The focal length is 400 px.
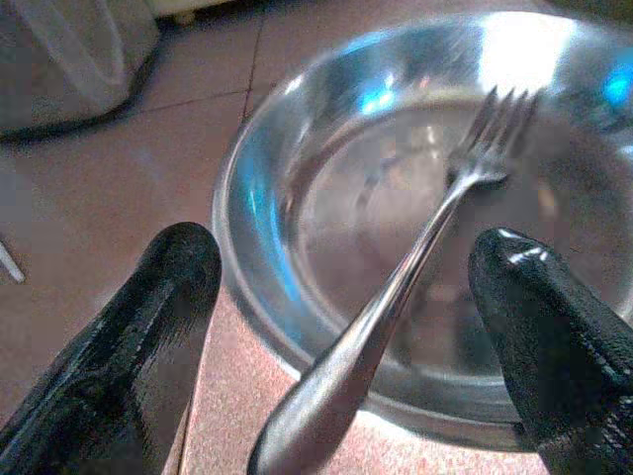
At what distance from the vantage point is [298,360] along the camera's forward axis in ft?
0.348

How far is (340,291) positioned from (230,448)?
0.195 feet

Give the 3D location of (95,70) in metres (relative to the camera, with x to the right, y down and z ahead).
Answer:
(-0.128, -0.095, 0.227)

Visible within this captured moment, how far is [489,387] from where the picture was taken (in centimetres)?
10.7

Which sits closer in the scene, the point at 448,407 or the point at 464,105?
the point at 448,407

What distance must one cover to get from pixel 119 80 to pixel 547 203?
0.787 feet

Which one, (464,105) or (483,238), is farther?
(464,105)

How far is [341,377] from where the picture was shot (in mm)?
101

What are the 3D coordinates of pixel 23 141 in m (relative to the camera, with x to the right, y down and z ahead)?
(-0.196, -0.063, 0.263)

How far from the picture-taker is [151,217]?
0.643ft

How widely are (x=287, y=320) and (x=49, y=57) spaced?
0.663 ft

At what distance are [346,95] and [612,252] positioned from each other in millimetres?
118

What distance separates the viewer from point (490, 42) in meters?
0.165

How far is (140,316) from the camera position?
0.221 ft

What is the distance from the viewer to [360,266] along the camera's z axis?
0.145m

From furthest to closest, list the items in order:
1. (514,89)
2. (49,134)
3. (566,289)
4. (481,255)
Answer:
(49,134), (514,89), (481,255), (566,289)

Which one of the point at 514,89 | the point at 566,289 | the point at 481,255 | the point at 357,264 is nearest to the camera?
the point at 566,289

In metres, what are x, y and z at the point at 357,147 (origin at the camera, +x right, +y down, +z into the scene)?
(0.017, -0.039, 0.179)

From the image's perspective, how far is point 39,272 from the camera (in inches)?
7.45

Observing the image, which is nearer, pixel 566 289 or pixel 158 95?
pixel 566 289

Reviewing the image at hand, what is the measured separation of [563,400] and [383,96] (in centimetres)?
14.6

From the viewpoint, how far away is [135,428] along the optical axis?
0.064m

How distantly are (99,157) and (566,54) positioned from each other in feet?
0.802
